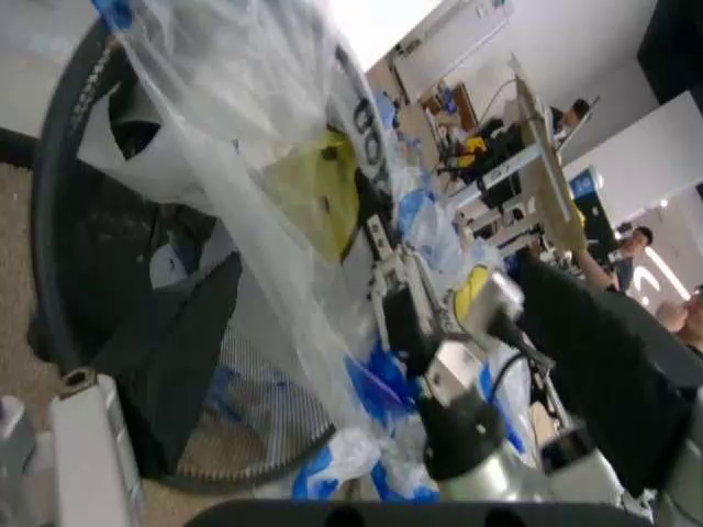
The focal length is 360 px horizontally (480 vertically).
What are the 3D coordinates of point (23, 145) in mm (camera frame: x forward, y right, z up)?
(471, -435, 120)

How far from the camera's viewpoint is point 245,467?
623 mm

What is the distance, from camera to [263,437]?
636 mm

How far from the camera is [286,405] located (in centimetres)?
63.6

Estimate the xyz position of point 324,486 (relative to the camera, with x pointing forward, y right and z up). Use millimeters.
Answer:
(611, -42, -287)

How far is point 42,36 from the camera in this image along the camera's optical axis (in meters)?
0.346

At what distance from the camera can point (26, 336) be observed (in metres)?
0.435

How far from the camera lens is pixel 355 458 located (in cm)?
64.3

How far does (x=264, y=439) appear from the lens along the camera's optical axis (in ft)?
2.069

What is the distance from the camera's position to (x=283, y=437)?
621mm

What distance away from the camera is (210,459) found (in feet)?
1.904
